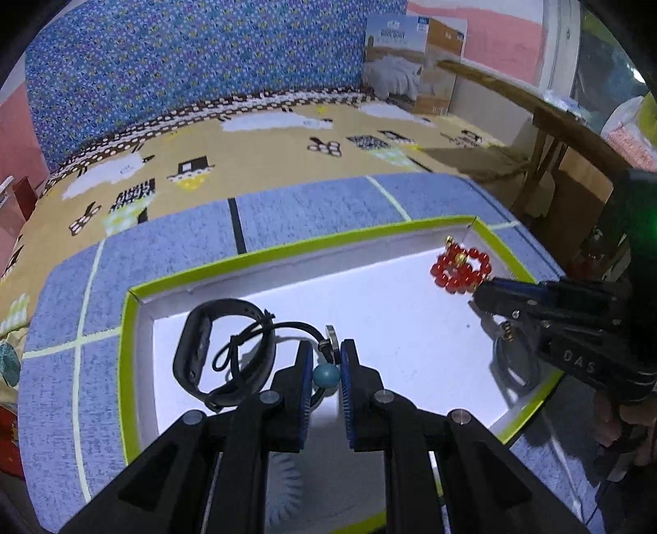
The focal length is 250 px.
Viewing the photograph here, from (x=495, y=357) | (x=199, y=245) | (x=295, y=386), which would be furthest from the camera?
(x=199, y=245)

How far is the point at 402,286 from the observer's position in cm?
17.7

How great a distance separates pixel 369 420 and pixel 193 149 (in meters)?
0.670

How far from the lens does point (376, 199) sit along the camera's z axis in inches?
9.66

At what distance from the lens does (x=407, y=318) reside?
160 mm

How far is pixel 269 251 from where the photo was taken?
150mm

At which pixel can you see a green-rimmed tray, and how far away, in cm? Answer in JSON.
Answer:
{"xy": [288, 249], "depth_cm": 15.4}

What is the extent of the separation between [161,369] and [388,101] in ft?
4.330

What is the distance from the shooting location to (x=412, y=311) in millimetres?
164

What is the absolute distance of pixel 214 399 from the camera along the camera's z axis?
0.106 metres

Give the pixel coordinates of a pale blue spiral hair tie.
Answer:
(283, 481)

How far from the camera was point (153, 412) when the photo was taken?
4.14 inches

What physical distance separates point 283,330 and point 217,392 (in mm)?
56

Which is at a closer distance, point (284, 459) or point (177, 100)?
point (284, 459)

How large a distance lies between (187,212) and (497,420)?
312mm

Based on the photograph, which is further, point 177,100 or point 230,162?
point 177,100

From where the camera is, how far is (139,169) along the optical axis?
450 mm

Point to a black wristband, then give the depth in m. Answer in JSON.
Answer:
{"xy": [205, 345], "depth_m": 0.134}

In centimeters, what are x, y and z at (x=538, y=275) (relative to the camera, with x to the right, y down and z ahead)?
(22.9, -0.8, 19.9)

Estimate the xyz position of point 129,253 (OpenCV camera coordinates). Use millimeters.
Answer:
(-183, -27, 183)

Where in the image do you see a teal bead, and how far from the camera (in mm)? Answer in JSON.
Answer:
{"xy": [327, 375], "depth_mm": 113}

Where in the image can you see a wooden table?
(546, 123)
